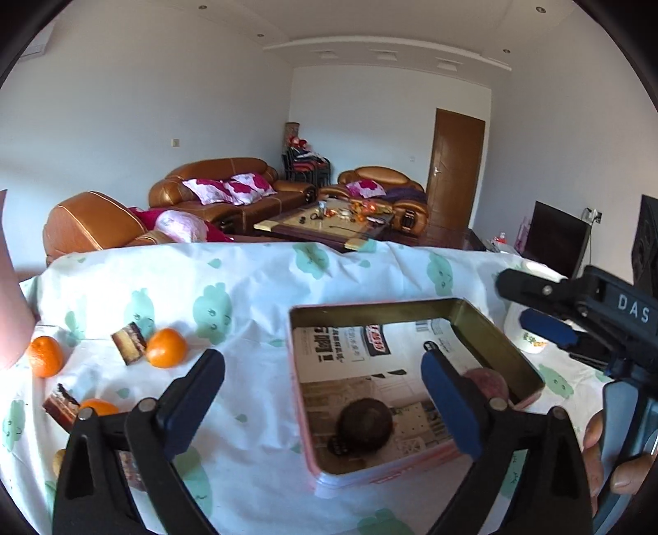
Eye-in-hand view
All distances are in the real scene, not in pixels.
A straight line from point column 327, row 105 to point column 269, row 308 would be 463.5 cm long.
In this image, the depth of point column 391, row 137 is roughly 362.3 cm.
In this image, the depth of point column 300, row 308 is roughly 21.7 cm.
